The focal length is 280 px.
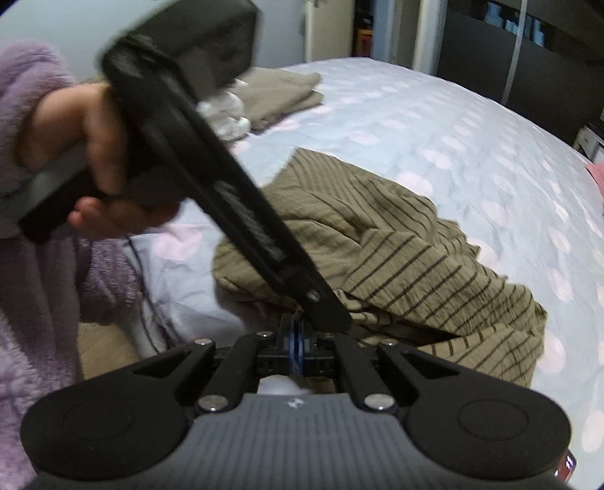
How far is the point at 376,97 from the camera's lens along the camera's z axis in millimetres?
769

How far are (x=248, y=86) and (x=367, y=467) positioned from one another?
28.21 inches

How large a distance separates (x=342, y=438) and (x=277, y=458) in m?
0.013

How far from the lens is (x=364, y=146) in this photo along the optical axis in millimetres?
526

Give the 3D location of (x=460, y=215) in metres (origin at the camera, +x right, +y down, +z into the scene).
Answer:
(0.259, -0.062, 0.402)

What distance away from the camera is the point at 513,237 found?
14.76 inches

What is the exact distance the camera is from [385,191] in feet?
1.138

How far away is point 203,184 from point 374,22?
137.60 inches

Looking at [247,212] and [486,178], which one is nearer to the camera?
[247,212]

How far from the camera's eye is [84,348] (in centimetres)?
65.8

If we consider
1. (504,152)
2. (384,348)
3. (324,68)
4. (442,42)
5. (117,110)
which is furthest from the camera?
(442,42)

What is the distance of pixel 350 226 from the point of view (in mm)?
307

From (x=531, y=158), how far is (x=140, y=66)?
96.2cm

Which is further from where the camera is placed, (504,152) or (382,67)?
(382,67)

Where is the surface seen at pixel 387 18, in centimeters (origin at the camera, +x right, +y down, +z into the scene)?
(95.2, -255.8, 216.2)

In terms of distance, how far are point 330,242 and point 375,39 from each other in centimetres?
336.0

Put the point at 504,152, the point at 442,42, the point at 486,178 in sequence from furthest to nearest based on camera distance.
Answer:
the point at 442,42, the point at 504,152, the point at 486,178

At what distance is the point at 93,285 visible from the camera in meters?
0.282

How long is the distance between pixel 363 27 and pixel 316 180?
3368mm

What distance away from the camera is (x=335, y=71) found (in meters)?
0.989

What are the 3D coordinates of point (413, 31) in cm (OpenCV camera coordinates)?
(129.3, -254.5, 229.6)

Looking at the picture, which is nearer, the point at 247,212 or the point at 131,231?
the point at 247,212

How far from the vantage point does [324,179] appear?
379mm
